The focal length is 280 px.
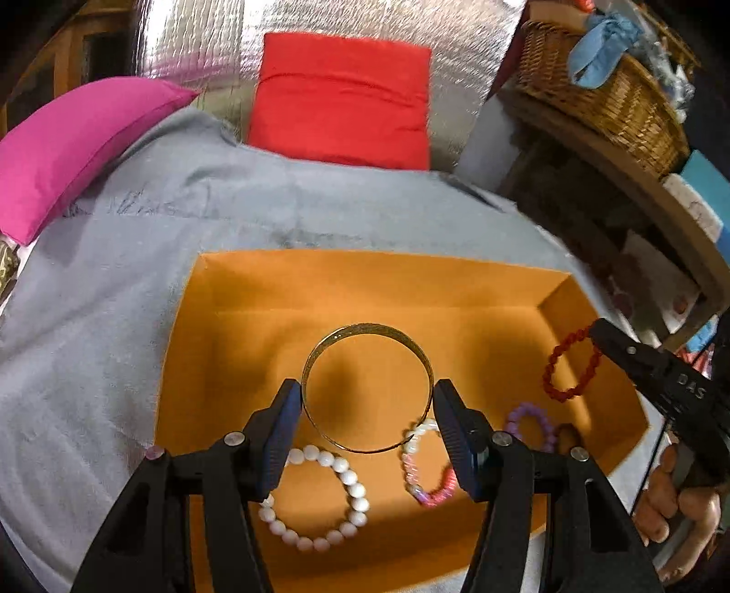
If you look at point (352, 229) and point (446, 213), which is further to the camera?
point (446, 213)

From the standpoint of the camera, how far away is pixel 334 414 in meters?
0.175

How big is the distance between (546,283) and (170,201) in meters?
0.441

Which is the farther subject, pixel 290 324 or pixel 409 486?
pixel 290 324

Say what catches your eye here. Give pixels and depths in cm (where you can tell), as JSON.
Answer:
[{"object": "grey cloth", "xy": [114, 282]}, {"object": "wicker basket", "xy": [605, 90]}, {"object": "red cushion", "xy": [342, 96], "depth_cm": 45.0}, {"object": "white bead bracelet", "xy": [315, 494]}, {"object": "orange tray", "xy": [282, 301], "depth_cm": 21.2}, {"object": "pink-and-white bracelet", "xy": [426, 470]}]

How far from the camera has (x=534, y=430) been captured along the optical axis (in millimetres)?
186

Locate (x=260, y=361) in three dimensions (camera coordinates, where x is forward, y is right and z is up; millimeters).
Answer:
(188, -74, -35)

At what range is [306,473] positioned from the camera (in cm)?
14.4

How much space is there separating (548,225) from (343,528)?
0.978m

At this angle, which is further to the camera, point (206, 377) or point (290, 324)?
point (290, 324)

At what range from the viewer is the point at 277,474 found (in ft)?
0.249

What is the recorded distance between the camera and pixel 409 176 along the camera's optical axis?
45.6cm

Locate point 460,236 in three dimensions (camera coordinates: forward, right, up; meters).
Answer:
(0.356, 0.131, 0.104)

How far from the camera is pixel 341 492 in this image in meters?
0.140

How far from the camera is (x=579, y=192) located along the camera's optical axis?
2.035 feet

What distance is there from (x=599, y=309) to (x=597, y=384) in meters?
0.204

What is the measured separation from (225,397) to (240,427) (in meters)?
0.024

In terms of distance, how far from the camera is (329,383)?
0.618 ft
